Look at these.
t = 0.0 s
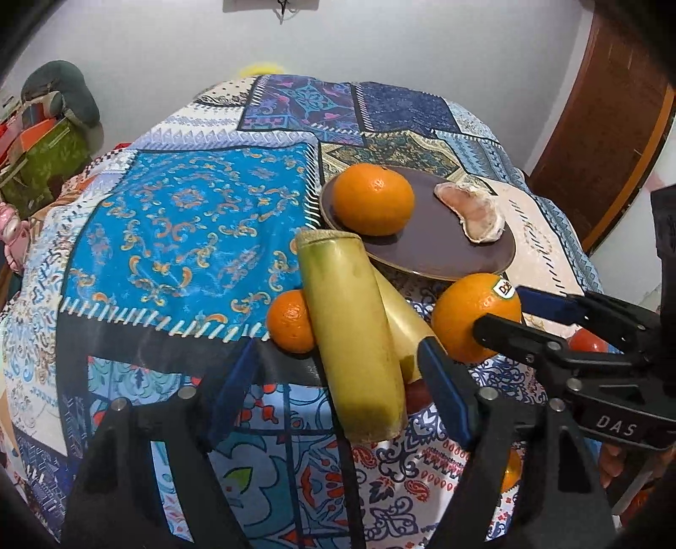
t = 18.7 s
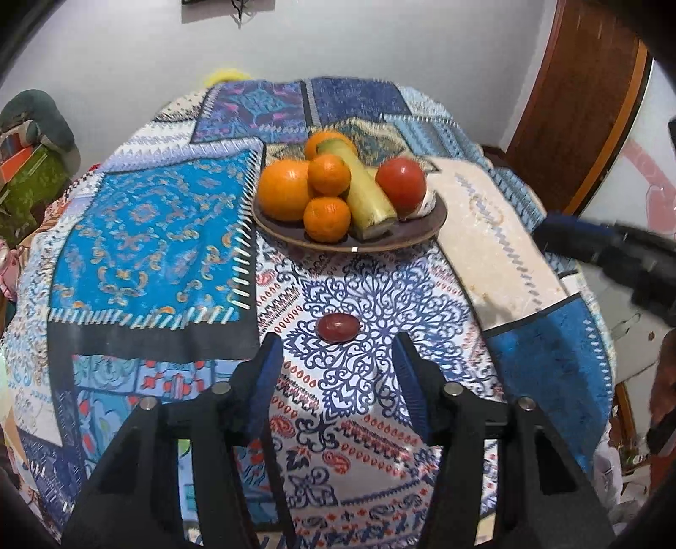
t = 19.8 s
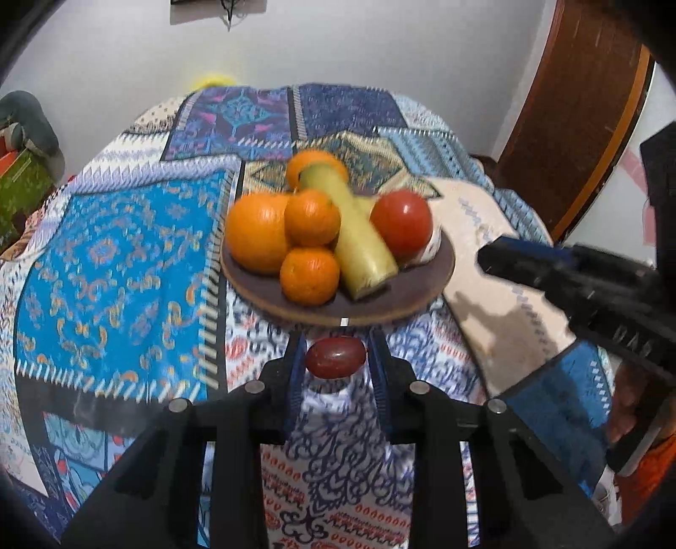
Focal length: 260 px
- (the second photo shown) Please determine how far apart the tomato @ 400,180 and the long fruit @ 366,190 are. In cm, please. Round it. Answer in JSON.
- {"value_cm": 3}
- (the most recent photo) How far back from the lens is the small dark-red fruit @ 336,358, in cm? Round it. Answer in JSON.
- {"value_cm": 11}
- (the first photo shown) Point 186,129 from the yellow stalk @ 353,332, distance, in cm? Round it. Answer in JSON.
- {"value_cm": 37}
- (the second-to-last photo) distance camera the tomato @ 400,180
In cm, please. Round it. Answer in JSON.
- {"value_cm": 21}
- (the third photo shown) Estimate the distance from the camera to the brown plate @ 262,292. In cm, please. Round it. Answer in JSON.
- {"value_cm": 16}
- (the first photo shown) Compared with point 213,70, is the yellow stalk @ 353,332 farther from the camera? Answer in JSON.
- {"value": false}
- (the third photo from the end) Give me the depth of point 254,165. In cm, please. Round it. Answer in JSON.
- {"value_cm": 28}
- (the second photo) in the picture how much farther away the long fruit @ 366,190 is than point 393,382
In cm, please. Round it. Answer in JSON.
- {"value_cm": 4}
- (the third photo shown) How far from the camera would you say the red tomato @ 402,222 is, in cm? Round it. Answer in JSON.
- {"value_cm": 17}
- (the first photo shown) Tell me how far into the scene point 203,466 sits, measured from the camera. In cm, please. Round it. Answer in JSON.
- {"value_cm": 4}
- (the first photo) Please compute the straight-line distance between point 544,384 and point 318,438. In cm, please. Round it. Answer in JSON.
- {"value_cm": 11}
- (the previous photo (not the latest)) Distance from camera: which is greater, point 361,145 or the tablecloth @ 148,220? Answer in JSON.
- {"value": "point 361,145"}
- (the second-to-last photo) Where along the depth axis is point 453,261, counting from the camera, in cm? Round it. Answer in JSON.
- {"value_cm": 23}
